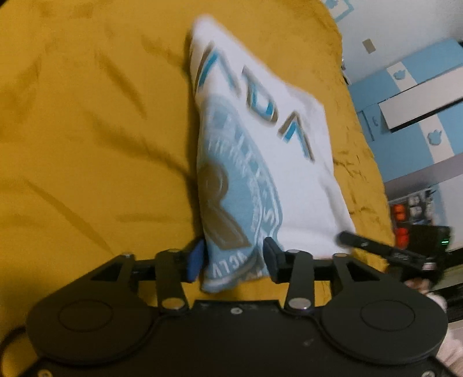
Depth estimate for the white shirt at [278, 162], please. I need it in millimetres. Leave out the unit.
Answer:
232
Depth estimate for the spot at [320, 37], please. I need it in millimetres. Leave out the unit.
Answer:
994
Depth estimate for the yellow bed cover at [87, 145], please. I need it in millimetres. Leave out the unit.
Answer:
124
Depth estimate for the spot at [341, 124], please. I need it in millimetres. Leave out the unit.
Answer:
532
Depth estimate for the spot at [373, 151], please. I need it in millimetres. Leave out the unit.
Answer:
1612
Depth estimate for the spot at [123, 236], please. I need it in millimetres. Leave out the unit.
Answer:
126
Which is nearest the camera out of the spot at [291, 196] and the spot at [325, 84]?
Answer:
spot at [291, 196]
